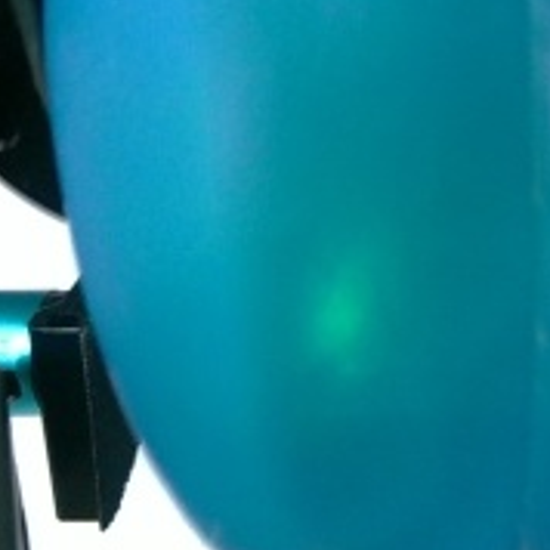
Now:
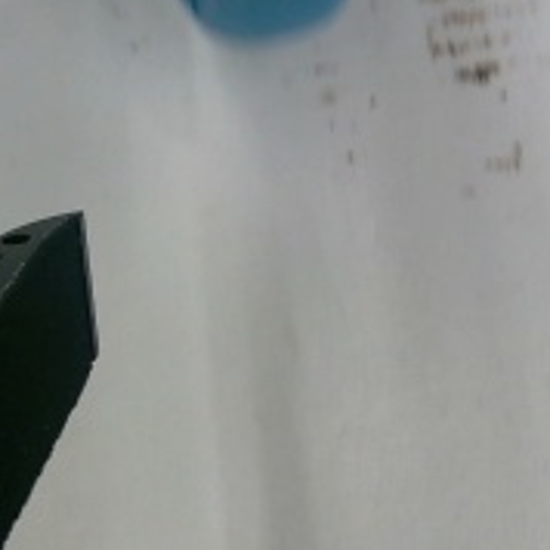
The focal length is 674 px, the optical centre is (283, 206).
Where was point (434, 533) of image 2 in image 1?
out of view
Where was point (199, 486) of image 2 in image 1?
out of view
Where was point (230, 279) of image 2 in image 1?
out of view
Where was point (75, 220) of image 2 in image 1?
on the gripper
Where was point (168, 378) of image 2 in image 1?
out of view
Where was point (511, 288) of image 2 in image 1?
out of view
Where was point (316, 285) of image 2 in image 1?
out of view
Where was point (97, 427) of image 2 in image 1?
out of view
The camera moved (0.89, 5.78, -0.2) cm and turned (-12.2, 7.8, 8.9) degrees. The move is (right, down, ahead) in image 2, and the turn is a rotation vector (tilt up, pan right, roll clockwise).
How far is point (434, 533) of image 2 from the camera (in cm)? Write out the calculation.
In image 1: out of view, so can't triangulate
Depth ≈ 20.0 cm
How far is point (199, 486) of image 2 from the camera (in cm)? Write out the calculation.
In image 1: out of view, so can't triangulate
Depth ≈ 19.9 cm
